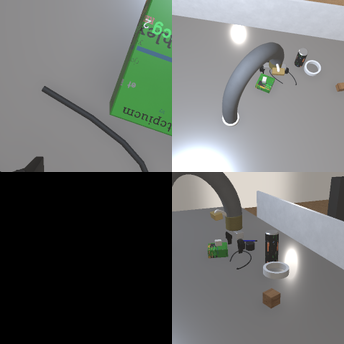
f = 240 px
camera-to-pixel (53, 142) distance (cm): 18.4
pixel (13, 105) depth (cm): 18.3
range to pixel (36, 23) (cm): 17.4
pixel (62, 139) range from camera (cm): 18.3
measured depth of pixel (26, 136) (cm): 18.5
